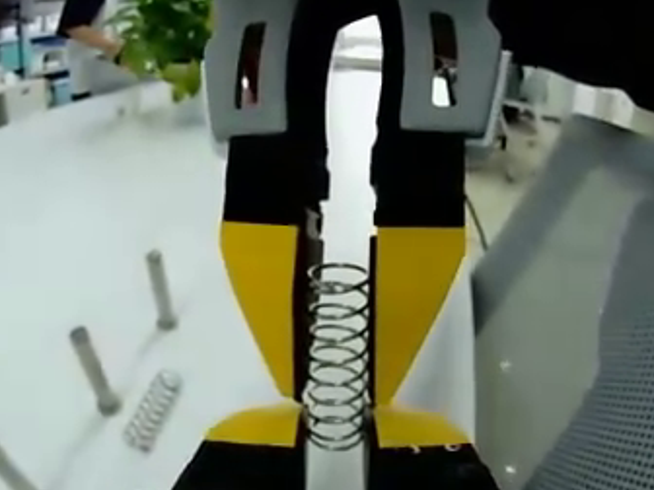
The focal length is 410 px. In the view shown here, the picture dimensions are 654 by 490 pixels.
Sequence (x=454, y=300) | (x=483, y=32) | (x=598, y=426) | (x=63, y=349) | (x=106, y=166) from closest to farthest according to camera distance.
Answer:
(x=483, y=32) < (x=598, y=426) < (x=63, y=349) < (x=454, y=300) < (x=106, y=166)

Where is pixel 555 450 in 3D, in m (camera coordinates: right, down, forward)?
(0.119, 0.113, 0.176)

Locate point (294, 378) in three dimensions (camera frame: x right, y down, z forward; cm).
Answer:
(-0.8, 3.4, 10.3)

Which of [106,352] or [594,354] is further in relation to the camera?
[106,352]

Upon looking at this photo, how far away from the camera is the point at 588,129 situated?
257 millimetres

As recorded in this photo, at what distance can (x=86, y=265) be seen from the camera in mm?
335

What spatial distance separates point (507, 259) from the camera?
12.55 inches

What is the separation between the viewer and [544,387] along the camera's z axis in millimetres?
214

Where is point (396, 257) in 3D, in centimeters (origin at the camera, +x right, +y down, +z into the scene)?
(1.6, 0.3, 9.2)

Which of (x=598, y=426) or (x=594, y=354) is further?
(x=594, y=354)

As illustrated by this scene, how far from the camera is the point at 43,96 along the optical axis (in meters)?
2.488

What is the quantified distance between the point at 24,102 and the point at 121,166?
8.678 ft

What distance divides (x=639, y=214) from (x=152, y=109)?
106.3cm

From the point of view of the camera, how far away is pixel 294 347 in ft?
0.329

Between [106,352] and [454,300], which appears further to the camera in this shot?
[454,300]

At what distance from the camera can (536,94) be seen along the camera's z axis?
131.64 inches

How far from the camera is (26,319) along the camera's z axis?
25.9cm

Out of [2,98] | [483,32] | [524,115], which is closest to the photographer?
[483,32]

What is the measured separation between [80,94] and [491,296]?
5.215 ft

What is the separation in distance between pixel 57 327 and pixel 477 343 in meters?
0.320

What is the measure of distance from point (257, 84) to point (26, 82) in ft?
10.670

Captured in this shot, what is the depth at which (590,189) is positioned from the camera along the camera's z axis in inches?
9.56

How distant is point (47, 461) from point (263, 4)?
0.784 ft
